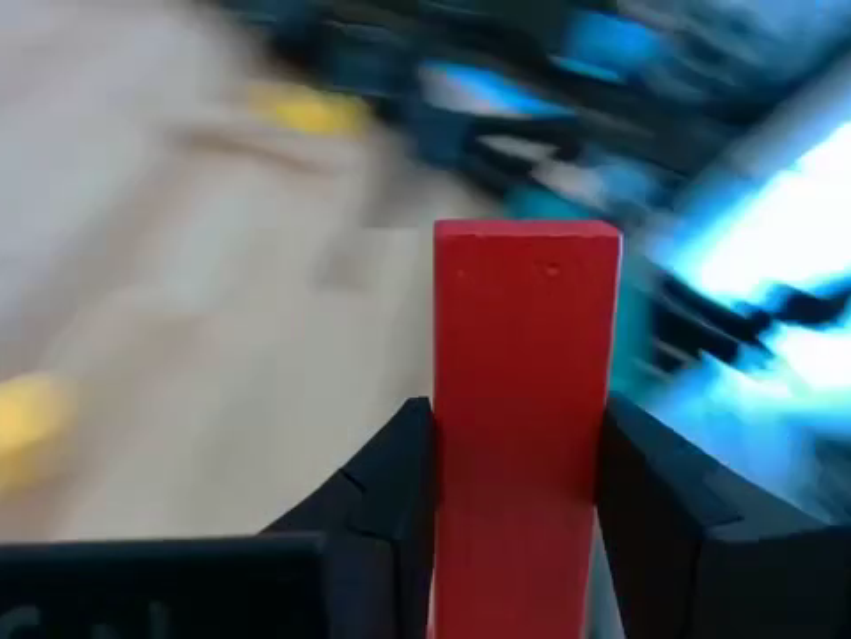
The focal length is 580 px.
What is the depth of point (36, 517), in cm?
25.9
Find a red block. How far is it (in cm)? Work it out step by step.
Pixel: (523, 272)
Edge pixels: (438, 430), (598, 430)
Span in pixels = 598 - 438 = 160 px
True span ≈ 2.6 cm
Distance from the camera = focal length × true span / span in pixels = 580 × 2.6 / 160 = 9.4 cm
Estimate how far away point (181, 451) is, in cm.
30.9
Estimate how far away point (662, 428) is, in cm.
8.8
